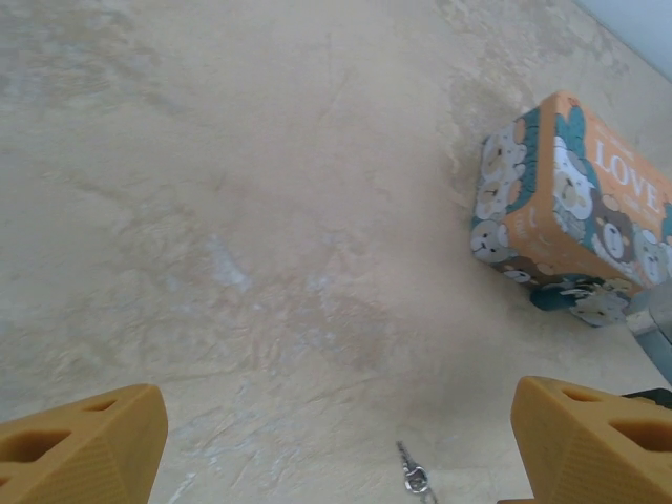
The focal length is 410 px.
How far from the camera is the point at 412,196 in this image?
0.992ft

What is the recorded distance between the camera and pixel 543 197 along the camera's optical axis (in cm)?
26.9

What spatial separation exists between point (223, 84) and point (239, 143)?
0.130ft

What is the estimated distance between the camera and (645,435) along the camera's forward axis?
7.1 cm

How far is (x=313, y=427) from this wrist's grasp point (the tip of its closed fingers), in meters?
0.141

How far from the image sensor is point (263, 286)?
8.98 inches

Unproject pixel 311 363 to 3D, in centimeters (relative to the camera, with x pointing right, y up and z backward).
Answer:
(-1.2, -6.2, -22.9)

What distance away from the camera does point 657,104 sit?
598 millimetres

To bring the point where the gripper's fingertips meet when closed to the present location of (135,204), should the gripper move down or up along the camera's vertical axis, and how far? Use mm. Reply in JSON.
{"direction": "up", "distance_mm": 59}

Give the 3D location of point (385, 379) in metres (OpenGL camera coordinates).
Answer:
(0.032, -0.078, -0.250)

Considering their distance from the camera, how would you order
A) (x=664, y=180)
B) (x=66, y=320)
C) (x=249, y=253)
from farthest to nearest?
(x=664, y=180), (x=249, y=253), (x=66, y=320)

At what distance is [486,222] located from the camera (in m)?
0.311

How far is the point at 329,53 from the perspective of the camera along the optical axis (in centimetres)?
30.1

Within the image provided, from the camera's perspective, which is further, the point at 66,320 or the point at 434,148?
the point at 434,148

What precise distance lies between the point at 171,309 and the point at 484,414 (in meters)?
0.217

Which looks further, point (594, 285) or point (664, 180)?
point (664, 180)

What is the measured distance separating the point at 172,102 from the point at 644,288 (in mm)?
334

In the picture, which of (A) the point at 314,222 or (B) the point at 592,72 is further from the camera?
(B) the point at 592,72

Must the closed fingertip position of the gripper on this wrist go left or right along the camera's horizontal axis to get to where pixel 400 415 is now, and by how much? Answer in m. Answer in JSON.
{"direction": "right", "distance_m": 0.039}

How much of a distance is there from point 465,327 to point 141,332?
212mm

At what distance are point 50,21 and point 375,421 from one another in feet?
0.911

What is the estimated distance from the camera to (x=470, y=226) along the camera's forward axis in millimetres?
326

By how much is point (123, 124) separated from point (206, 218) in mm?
65

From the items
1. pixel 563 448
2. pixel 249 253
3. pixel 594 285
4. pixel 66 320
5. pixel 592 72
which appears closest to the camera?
pixel 563 448

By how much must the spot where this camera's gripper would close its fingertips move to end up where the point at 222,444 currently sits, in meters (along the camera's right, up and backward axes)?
(-0.055, -0.058, -0.103)

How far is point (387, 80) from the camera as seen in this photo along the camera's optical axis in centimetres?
32.4

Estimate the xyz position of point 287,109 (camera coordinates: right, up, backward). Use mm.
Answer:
(-30, 93, -268)
